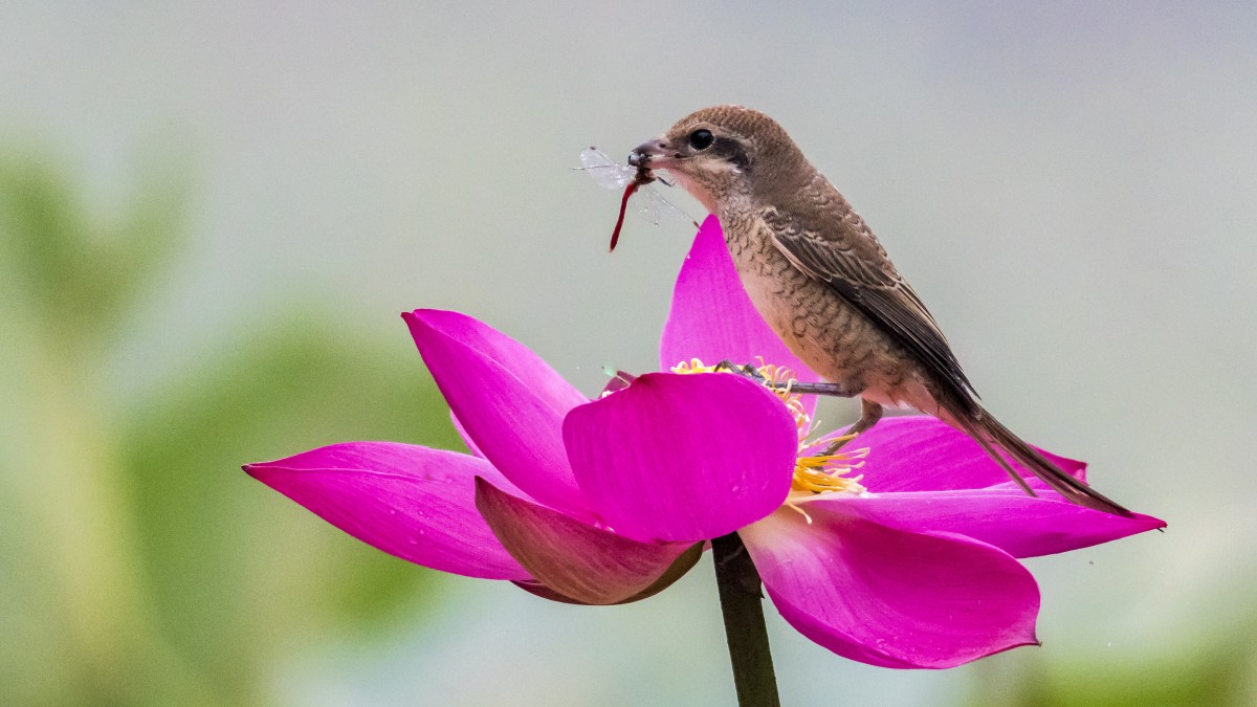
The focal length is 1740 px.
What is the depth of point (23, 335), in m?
0.731
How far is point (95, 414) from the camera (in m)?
0.726
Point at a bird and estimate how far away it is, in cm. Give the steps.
Pixel: (832, 283)
Endpoints: (678, 120), (1115, 513)
Apparent size = sqrt((1115 - 678)^2 + (513 - 120)^2) = 588 px
Real size ≈ 18.7 cm
Depth = focal length * real size / apparent size = 1740 * 18.7 / 588 = 55.3 cm
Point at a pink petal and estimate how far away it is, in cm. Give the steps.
Pixel: (997, 517)
Endpoints: (809, 502), (1161, 527)
Apparent size = sqrt((1161 - 809)^2 + (527 - 502)^2) = 353 px
Real size ≈ 9.7 cm
Depth = focal length * real size / apparent size = 1740 * 9.7 / 353 = 47.8 cm
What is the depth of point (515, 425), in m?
0.465
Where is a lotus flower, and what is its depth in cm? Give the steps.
Pixel: (698, 488)
Endpoints: (245, 469), (1156, 526)
Apparent size = sqrt((1156 - 245)^2 + (526 - 469)^2) = 913 px
Real size ≈ 24.3 cm
Depth = focal length * real size / apparent size = 1740 * 24.3 / 913 = 46.3 cm
